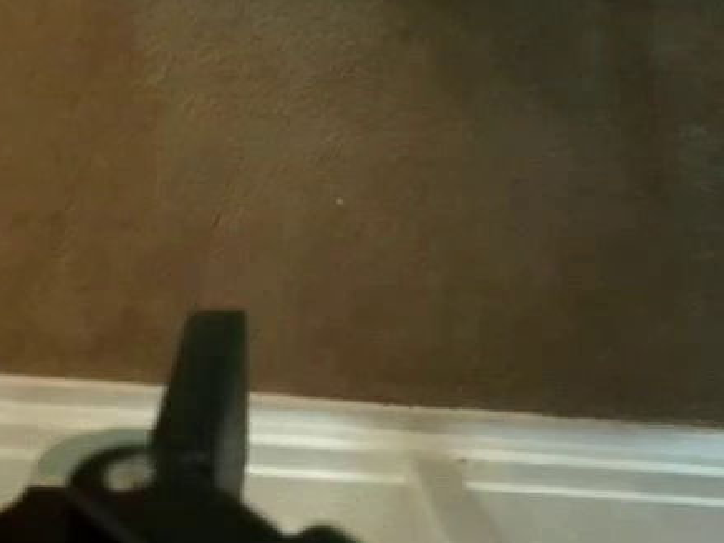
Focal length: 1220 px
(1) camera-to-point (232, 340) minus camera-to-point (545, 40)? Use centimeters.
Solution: -119
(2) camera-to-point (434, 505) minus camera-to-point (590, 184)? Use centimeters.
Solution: -20
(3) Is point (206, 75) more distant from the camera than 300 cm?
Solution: No
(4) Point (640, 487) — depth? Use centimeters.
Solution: 136
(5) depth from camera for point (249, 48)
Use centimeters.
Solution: 130
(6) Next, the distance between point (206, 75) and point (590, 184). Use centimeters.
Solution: 45
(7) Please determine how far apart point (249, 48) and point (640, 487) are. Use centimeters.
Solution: 64
